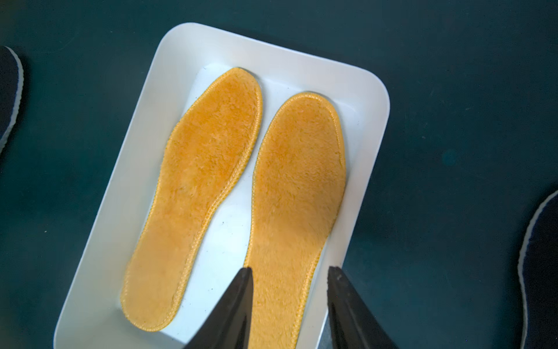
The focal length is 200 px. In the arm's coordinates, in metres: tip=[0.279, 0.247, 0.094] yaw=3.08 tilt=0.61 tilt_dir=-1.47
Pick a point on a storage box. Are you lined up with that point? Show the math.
Storage box: at (301, 58)
Where the gripper would land if it went straight down: (292, 246)
Gap right in the image ≈ 0.007 m
Gap up in the image ≈ 0.141 m
Image right, in the arm's axes = (cos(yaw), sin(yaw)) = (cos(3.08), sin(3.08)) = (-0.998, 0.062)
Image up, in the arm's axes = (-sin(yaw), cos(yaw)) = (-0.062, -0.998)
Move = gap right · image right + gap up · image up = 0.007 · (-0.998, 0.062) + 0.141 · (-0.062, -0.998) = (-0.016, -0.140) m
New position = tip + move = (0.279, 0.247) + (-0.016, -0.140) = (0.263, 0.107) m
Distance to move = √((-0.016)² + (-0.140)²) = 0.141 m
Lined up (within 0.02 m)? 0.141 ≥ 0.02, so no
